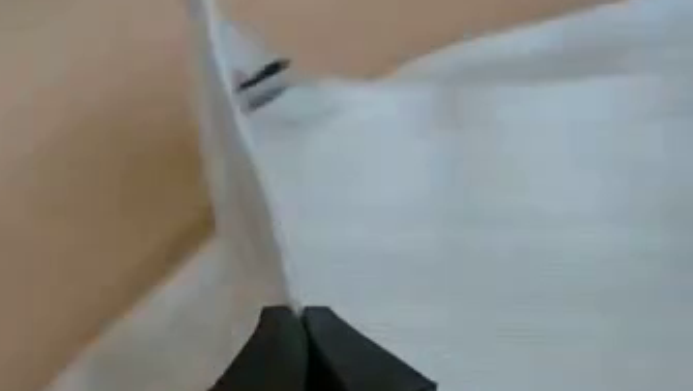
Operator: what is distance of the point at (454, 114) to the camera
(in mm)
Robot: 245
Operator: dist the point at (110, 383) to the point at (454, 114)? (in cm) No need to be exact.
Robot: 15
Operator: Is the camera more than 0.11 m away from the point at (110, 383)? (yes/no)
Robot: yes
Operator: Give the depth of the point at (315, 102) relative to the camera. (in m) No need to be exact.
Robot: 0.23
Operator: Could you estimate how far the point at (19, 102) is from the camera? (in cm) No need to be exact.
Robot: 19
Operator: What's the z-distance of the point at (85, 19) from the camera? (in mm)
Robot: 203
